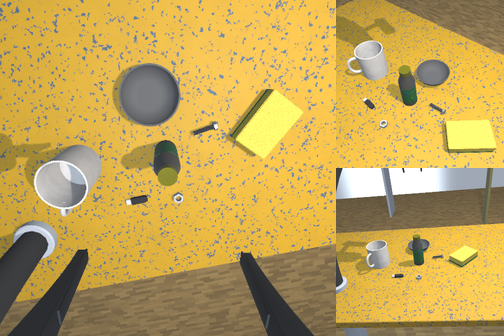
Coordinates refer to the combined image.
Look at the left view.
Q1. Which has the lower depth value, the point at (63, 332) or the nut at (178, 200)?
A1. The nut at (178, 200) is closest.

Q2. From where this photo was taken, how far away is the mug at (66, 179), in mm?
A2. That's 478mm.

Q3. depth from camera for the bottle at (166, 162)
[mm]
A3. Close to 357mm.

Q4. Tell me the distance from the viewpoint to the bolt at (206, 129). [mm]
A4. It's 444mm away.

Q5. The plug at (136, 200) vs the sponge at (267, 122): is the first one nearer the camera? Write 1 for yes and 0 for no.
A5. 0

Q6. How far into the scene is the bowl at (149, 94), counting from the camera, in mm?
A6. Approximately 424mm.

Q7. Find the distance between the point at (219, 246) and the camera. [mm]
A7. 558mm, roughly.

